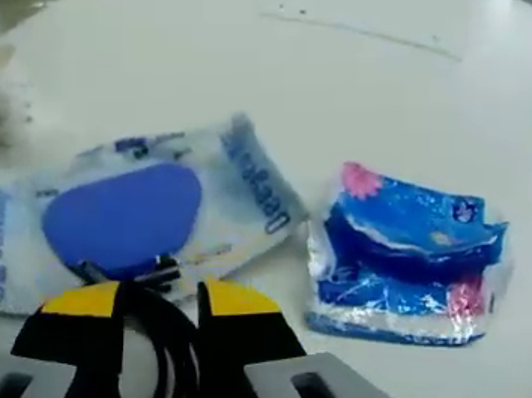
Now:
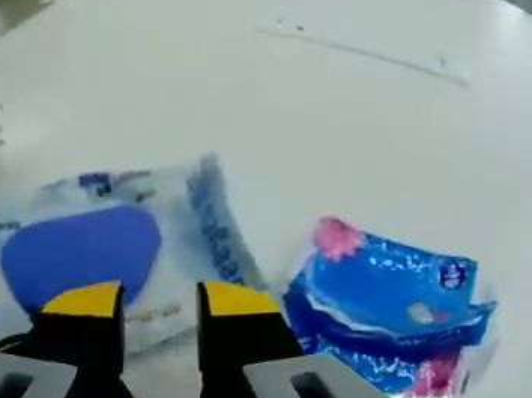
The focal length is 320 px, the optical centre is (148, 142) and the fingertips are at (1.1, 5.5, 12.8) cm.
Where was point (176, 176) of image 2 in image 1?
[210, 135]
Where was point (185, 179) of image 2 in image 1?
[219, 136]
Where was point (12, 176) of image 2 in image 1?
[43, 150]
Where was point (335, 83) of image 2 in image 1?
[340, 57]
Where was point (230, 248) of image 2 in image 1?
[272, 187]
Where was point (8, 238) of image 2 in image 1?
[47, 204]
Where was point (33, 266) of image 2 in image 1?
[76, 229]
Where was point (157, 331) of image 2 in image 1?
[211, 270]
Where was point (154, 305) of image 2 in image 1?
[204, 248]
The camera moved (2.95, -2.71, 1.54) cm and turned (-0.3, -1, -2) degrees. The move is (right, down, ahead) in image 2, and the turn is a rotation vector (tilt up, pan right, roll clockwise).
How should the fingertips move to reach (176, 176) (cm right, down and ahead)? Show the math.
In image 1: (210, 135)
Lens distortion: small
Corrected for the turn = (210, 135) rotated by (0.3, 1, 2) degrees = (216, 136)
Disparity in x = 216 − 176 = 40 px
Pixels from centre = 216 − 148 = 68 px
Depth = (focal length × move right − pixels from centre × move ahead) / disparity = (320 × 2.95 − 68 × 1.54) / 40 = (944 − 104.72) / 40 = 839.28 / 40 = 21.0 cm
Right of the camera = (x − centre x) × depth / focal length = (176 − 148) × 21.0 / 320 = 1.8 cm
Down from the camera = (y − centre y) × depth / focal length = (176 − 142) × 21.0 / 320 = 2.2 cm
From the fingertips = (right, down, depth) − fingertips = (1.8, 2.2, 21.0) − (1.1, 5.5, 12.8) = (0.7, -3.3, 8.2) cm
Between the fingers? no
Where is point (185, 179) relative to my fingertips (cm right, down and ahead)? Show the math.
In image 1: (219, 136)
Lens distortion: small
Corrected for the turn = (219, 136) rotated by (0.3, 1, 2) degrees = (225, 137)
Disparity in y = 137 − 179 = -42 px
Pixels from centre = 137 − 142 = -5 px
Depth = (focal length × move down − pixels from centre × move ahead) / disparity = (320 × (-2.71) − (-5) × 1.54) / (-42) = (-867.2 − (-7.7)) / (-42) = -859.5 / (-42) = 20.5 cm
Right of the camera = (x − centre x) × depth / focal length = (185 − 148) × 20.5 / 320 = 2.4 cm
Down from the camera = (y − centre y) × depth / focal length = (179 − 142) × 20.5 / 320 = 2.4 cm
From the fingertips = (right, down, depth) − fingertips = (2.4, 2.4, 20.5) − (1.1, 5.5, 12.8) = (1.3, -3.1, 7.7) cm
Between the fingers? no
